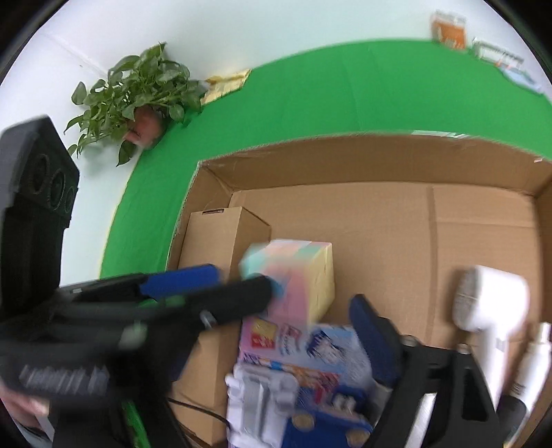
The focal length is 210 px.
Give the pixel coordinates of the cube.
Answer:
(300,279)

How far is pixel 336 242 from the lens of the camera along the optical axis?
0.217 metres

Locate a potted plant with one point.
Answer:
(138, 93)

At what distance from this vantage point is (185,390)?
17.1 cm

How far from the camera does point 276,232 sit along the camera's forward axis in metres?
0.253

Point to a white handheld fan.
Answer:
(490,300)

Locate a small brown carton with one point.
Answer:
(224,238)

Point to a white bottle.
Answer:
(531, 362)

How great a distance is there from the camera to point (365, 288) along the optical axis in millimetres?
190
